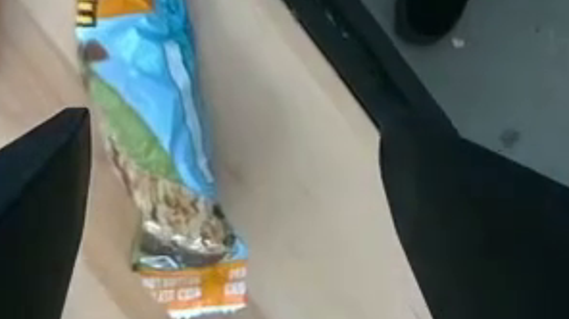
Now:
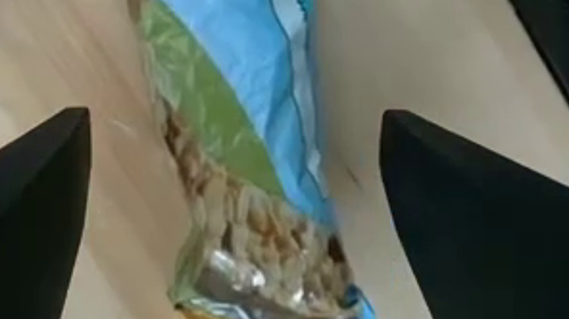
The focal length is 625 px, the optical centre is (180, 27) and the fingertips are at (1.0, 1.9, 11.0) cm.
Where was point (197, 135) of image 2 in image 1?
[129, 153]
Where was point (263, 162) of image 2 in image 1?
[170, 164]
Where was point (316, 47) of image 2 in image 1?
[199, 95]
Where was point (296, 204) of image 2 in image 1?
[191, 187]
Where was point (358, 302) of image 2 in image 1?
[236, 242]
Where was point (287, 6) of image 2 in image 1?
[178, 72]
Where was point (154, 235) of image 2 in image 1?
[117, 232]
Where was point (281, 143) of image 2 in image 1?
[179, 152]
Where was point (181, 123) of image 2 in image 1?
[120, 147]
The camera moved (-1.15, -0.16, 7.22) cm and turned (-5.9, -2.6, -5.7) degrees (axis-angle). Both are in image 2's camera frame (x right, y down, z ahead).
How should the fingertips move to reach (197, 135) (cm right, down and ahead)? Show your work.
Same point in image 1: (129, 153)
Lens distortion: small
Corrected for the turn = (129, 153) rotated by (5.9, 2.6, 5.7) degrees = (149, 83)
Shift in y = 83 - 135 = -52 px
Pixels from centre = 83 - 27 = 56 px
Depth = (focal length * move down - pixels from centre * move ahead) / shift = (625 * (-0.16) - 56 * 7.22) / (-52) = (-100 - 404.32) / (-52) = -504.32 / (-52) = 9.7 cm
Right of the camera = (x - centre x) * depth / focal length = (197 - 180) * 9.7 / 625 = 0.3 cm
Down from the camera = (y - centre y) * depth / focal length = (135 - 27) * 9.7 / 625 = 1.7 cm
Offset = (right, down, depth) - fingertips = (0.3, 1.7, 9.7) - (1.0, 1.9, 11.0) = (-0.7, -0.2, -1.3) cm
Would closing now pinch that exact spot? yes
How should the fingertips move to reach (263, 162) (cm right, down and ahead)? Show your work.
Same point in image 1: (170, 164)
Lens distortion: small
Corrected for the turn = (170, 164) rotated by (5.9, 2.6, 5.7) degrees = (188, 98)
Shift in x = 188 - 263 = -75 px
Pixels from centre = 188 - 180 = 8 px
Depth = (focal length * move right - pixels from centre * move ahead) / shift = (625 * (-1.15) - 8 * 7.22) / (-75) = (-718.75 - 57.76) / (-75) = -776.51 / (-75) = 10.4 cm
Right of the camera = (x - centre x) * depth / focal length = (263 - 180) * 10.4 / 625 = 1.4 cm
Down from the camera = (y - centre y) * depth / focal length = (162 - 27) * 10.4 / 625 = 2.2 cm
Offset = (right, down, depth) - fingertips = (1.4, 2.2, 10.4) - (1.0, 1.9, 11.0) = (0.4, 0.3, -0.6) cm
Would closing now pinch that exact spot? yes
